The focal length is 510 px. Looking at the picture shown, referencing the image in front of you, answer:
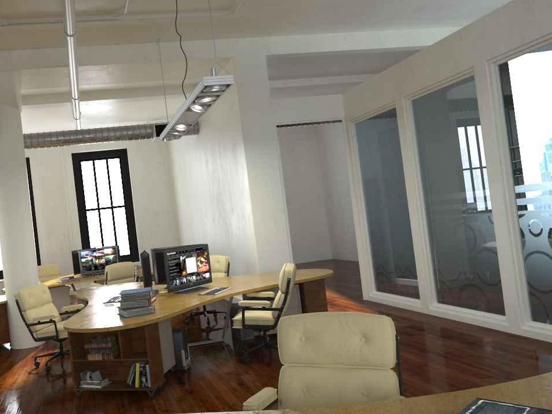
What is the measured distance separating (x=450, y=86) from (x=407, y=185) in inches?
57.2

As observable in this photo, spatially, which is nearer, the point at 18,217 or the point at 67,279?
the point at 18,217

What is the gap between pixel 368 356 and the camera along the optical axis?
8.96 ft

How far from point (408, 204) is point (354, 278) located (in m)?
4.27

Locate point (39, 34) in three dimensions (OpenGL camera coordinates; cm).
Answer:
(-325, 241, -668)

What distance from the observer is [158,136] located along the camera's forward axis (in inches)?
405

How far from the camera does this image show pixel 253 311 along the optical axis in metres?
5.82

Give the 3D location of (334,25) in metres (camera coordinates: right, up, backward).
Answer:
(0.89, 2.88, -8.52)

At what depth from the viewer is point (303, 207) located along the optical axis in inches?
634

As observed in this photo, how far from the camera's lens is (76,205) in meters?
13.7

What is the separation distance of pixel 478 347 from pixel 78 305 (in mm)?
4588

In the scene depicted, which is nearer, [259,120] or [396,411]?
[396,411]

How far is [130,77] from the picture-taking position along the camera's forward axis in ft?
27.4

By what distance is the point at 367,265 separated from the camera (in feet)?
28.8

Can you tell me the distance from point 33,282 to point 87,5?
4.07 m

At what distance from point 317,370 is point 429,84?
198 inches

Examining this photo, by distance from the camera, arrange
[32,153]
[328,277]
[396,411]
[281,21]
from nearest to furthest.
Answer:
[396,411] → [281,21] → [328,277] → [32,153]

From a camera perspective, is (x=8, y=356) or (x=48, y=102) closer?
(x=8, y=356)

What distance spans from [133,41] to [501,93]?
16.1ft

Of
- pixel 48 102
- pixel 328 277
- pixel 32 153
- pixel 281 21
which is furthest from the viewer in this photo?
pixel 32 153

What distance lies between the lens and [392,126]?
7.86 metres

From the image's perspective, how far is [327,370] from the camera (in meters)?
2.80

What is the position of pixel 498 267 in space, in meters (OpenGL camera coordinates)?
(2.43, -0.68, -6.33)
